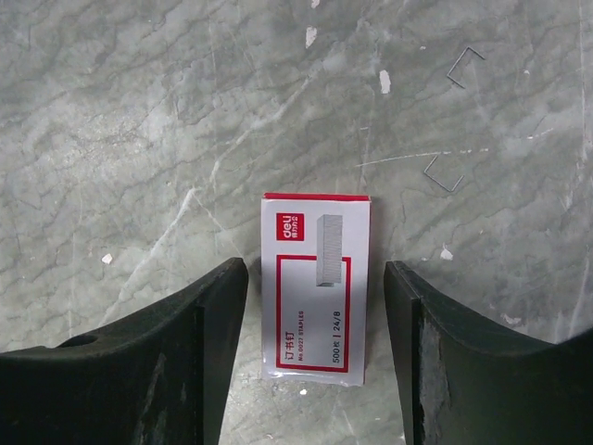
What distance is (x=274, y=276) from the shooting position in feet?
0.483

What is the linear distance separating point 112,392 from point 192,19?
0.135m

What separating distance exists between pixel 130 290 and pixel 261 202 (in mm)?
69

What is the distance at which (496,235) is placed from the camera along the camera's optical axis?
0.468 ft

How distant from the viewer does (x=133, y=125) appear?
16.0 cm

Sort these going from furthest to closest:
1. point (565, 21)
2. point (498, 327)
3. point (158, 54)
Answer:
point (158, 54) → point (565, 21) → point (498, 327)

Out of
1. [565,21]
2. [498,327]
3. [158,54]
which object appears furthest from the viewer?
[158,54]

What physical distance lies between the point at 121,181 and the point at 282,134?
0.066 meters

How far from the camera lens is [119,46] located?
6.21 inches

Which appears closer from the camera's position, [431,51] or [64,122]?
[431,51]

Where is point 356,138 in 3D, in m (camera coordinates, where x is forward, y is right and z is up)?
(0.147, 0.022, 0.031)

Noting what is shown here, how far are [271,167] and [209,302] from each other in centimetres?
6.2

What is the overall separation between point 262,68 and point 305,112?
23 mm

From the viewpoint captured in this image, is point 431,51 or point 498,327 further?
point 431,51

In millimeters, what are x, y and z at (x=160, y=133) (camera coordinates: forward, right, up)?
(159, -52, 34)

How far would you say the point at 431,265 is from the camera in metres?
0.148

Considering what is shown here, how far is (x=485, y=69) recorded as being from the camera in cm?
13.7

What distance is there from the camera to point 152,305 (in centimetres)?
10.5

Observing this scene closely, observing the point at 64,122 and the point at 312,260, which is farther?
the point at 64,122

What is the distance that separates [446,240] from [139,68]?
0.133m

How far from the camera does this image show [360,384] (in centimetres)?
14.6

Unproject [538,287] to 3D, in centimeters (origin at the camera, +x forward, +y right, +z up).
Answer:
(14.2, 9.0, -2.4)

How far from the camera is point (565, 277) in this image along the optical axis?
0.140m
